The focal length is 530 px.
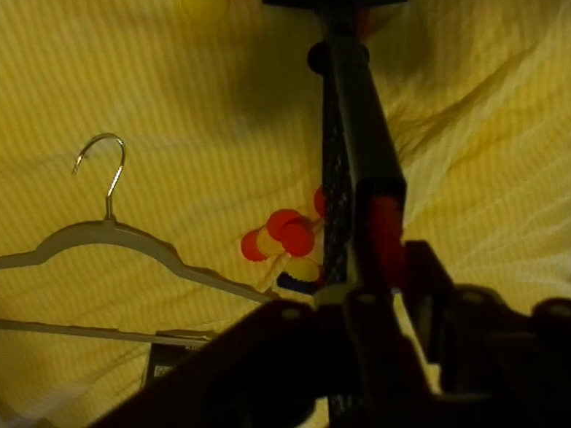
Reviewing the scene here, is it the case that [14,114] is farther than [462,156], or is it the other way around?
[462,156]

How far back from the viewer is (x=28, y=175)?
420 millimetres

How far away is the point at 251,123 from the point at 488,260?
0.256 meters

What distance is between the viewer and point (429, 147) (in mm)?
385

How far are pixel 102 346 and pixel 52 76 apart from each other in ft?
0.929

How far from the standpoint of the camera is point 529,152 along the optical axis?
1.416ft

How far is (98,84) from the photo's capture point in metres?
0.382

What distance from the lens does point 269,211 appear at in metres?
0.464

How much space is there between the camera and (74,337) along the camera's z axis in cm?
53.2

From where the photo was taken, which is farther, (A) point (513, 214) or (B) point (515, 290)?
(B) point (515, 290)

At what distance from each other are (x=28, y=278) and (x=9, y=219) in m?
0.067

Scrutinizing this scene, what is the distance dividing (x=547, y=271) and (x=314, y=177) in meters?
0.264

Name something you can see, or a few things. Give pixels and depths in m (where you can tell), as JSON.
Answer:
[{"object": "orange chip", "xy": [388, 239], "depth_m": 0.164}, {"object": "clothes hanger", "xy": [99, 232]}]

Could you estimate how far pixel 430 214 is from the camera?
0.451 metres

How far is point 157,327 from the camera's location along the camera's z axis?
53.2 cm

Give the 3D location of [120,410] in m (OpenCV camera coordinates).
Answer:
(-0.028, 0.033, 0.092)

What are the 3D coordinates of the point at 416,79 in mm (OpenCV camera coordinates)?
(94, -97, 382)

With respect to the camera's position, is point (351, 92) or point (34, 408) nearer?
point (351, 92)
